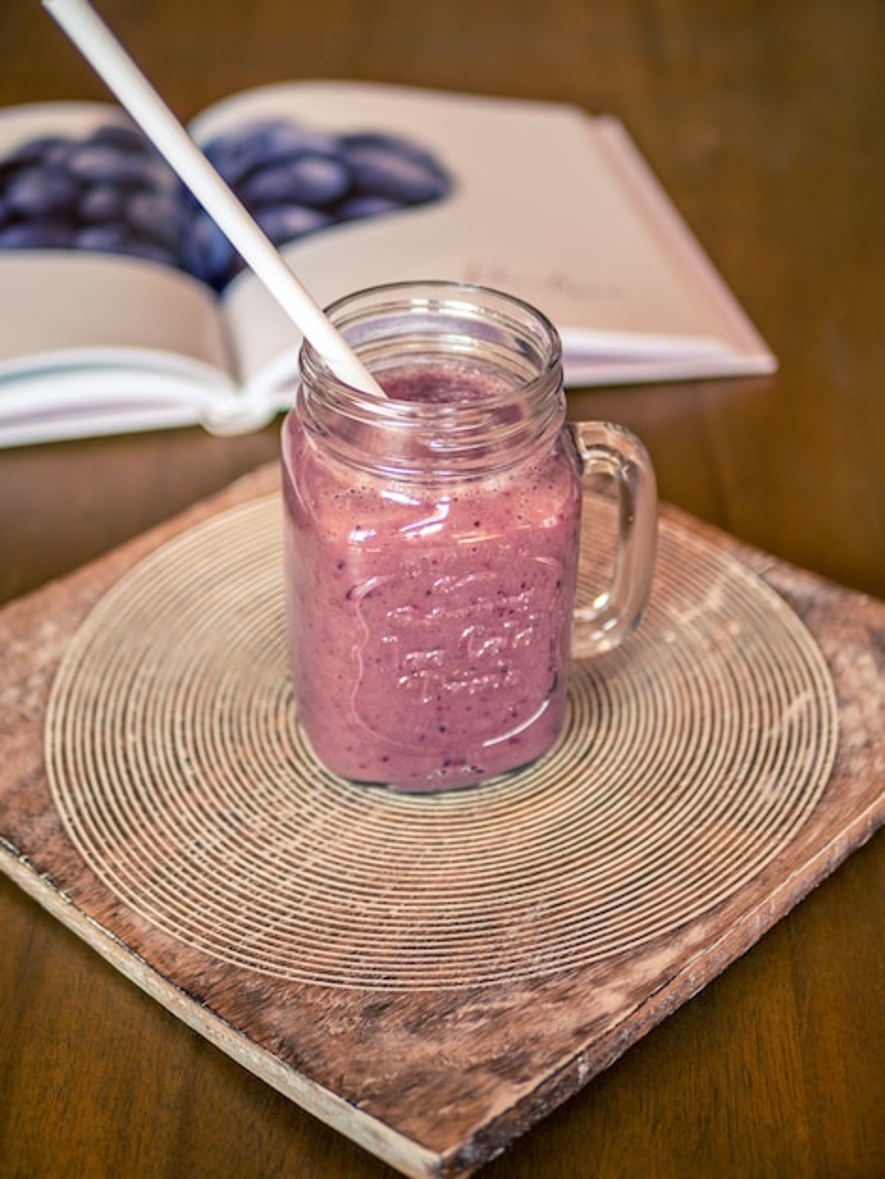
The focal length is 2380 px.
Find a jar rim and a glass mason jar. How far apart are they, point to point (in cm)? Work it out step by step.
Jar rim: pixel (432, 345), depth ≈ 66.1 cm
Glass mason jar: pixel (445, 539), depth ≈ 61.0 cm
Gap across the image ≈ 5.5 cm
Depth gap = 66.1 - 61.0 = 5.1 cm
Straight-line distance = sqrt(gap across the image^2 + depth gap^2) = sqrt(5.5^2 + 5.1^2) = 7.5 cm
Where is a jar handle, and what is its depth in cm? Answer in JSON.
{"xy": [629, 537], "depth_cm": 66.8}
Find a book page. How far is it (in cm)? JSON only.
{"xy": [507, 234], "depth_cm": 88.9}
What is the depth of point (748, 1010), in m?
0.604
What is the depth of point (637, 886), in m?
0.615
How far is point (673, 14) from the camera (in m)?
1.128
